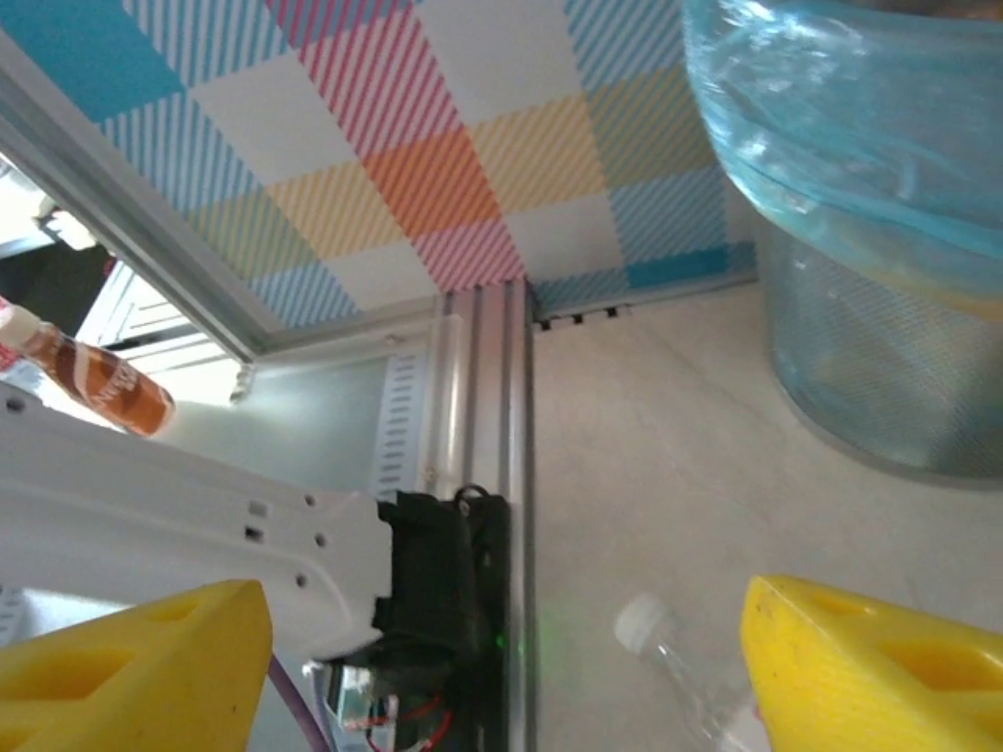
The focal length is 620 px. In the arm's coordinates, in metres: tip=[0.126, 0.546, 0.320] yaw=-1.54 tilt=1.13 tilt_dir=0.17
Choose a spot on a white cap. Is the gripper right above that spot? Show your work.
White cap: pixel (640, 622)
Where the gripper would land: below the image
Offset right in the image: about 0.000 m
Offset up in the image: about 0.068 m
Image right, in the arm's axes = (cos(yaw), sin(yaw)) = (cos(-1.54), sin(-1.54)) = (0.031, -1.000)
Image up, in the arm's axes = (-sin(yaw), cos(yaw)) = (1.000, 0.031)
Move = offset right * image right + offset up * image up = 0.000 * (0.031, -1.000) + 0.068 * (1.000, 0.031) = (0.068, 0.002) m
Goal = tip + move = (0.126, 0.546) + (0.068, 0.002) = (0.194, 0.548) m
Distance to move = sqrt(0.068^2 + 0.002^2) = 0.068 m
Lined up (within 0.02 m)? 0.068 >= 0.02, so no
